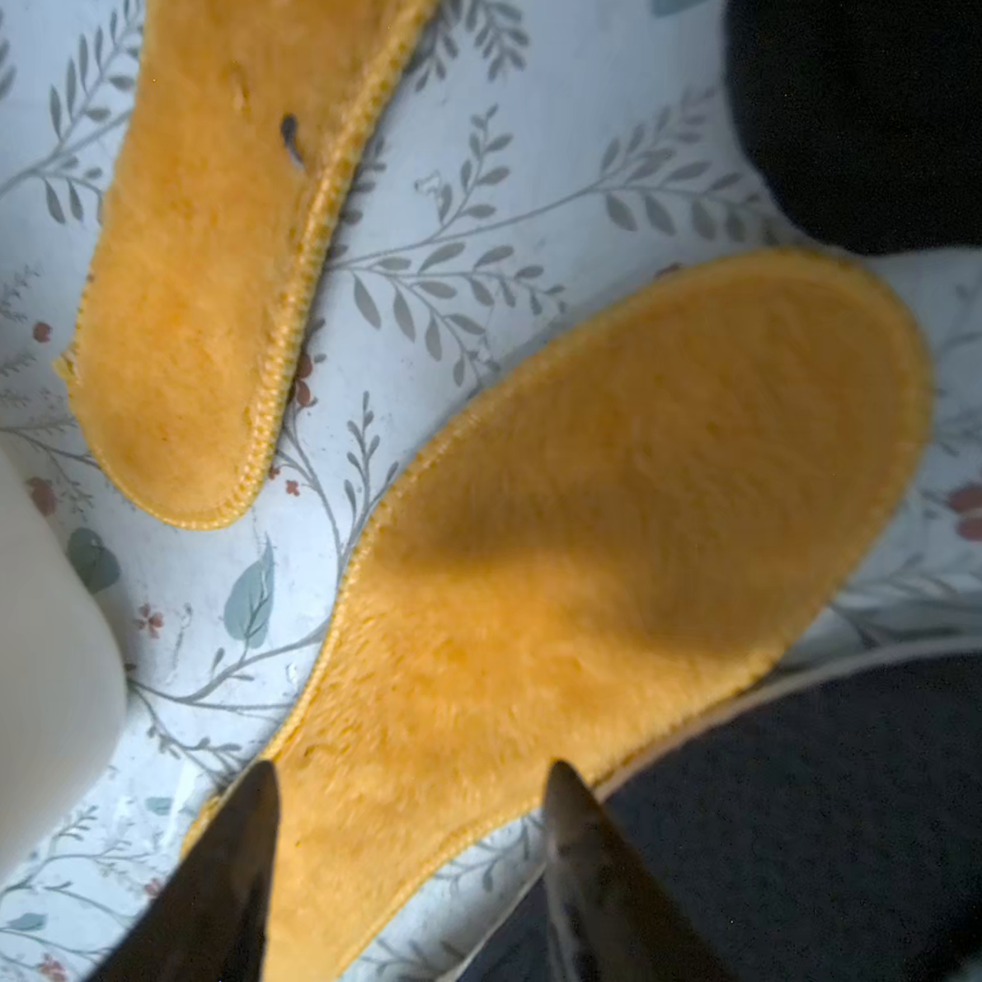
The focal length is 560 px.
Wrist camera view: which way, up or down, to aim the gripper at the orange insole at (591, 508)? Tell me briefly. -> Up, toward the orange insole at (591, 508).
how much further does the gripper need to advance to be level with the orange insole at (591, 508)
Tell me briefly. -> Around 3.4 cm forward.
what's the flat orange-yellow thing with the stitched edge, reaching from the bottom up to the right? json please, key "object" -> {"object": "insole"}
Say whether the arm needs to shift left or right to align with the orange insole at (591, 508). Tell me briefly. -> Right, as far as I can tell.
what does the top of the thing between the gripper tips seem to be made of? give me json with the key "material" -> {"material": "fuzzy fleece-like fabric"}
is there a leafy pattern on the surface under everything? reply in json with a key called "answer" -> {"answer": "yes"}
